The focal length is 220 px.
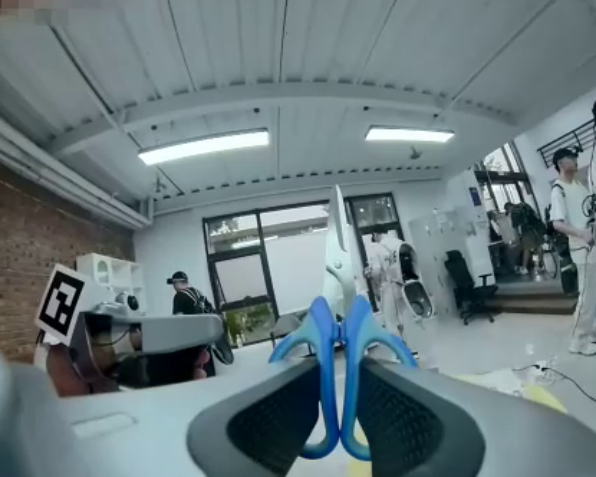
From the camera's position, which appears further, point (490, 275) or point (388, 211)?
point (388, 211)

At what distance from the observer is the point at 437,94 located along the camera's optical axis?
1.82 metres

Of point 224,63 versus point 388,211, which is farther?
point 388,211

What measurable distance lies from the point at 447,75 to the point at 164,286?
179.84 inches

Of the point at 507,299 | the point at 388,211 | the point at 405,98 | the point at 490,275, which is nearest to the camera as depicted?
the point at 405,98

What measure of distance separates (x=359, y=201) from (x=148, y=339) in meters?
3.95

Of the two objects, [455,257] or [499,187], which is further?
[499,187]

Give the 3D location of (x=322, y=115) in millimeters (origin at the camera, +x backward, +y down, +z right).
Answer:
(-2155, -1323, 224)

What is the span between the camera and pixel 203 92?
1.59 metres

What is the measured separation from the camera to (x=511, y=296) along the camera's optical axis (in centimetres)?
214.9

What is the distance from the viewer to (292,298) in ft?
11.28

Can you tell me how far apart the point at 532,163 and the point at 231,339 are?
701.4 cm

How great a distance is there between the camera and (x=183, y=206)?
3.33 meters

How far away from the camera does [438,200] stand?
3.74 m

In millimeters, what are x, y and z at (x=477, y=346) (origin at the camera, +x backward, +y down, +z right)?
(-1667, 1187, 1906)

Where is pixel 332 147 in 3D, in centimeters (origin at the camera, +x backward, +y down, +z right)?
(-278.8, -124.2, 43.6)

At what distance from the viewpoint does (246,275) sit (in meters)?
3.52

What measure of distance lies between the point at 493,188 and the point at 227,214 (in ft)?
17.66

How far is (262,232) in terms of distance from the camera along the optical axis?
3648 mm

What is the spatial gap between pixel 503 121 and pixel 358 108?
6.862 ft

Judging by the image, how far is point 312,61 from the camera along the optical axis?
147.5 centimetres

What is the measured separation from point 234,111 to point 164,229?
7.756 ft

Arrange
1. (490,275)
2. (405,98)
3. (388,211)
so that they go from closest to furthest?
(405,98)
(490,275)
(388,211)
